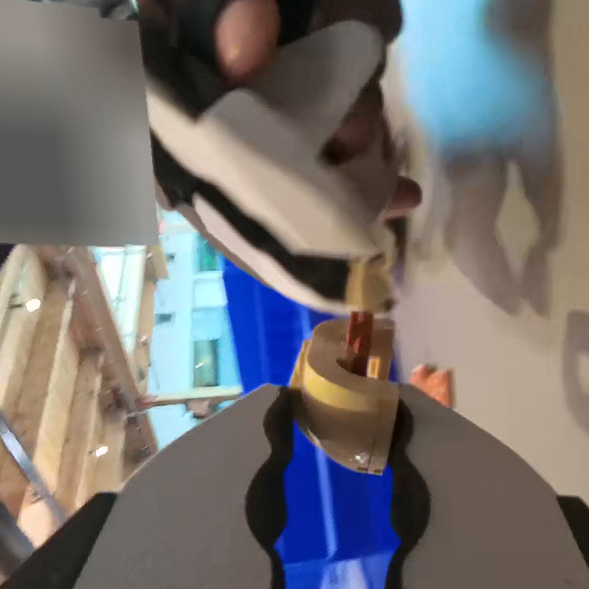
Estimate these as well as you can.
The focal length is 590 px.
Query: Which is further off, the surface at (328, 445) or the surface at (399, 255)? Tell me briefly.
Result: The surface at (399, 255) is more distant.
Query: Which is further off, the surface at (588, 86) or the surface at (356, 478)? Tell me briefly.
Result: The surface at (356, 478) is more distant.
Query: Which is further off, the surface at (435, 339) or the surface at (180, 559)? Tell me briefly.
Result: The surface at (435, 339) is more distant.
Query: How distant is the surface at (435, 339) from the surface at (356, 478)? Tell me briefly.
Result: Around 9.1 centimeters, point to point.
